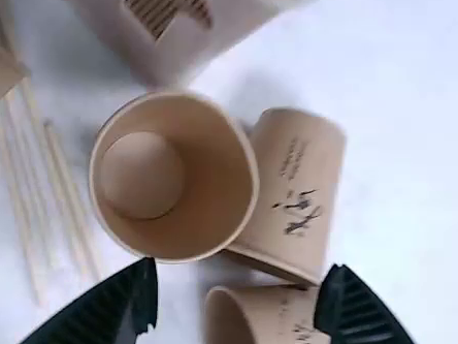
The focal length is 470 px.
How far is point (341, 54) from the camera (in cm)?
31.6
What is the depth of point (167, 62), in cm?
23.7
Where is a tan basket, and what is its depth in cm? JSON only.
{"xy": [169, 19], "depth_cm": 19.8}
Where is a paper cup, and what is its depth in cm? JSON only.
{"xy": [299, 146], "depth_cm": 25.1}
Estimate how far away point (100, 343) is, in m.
0.101
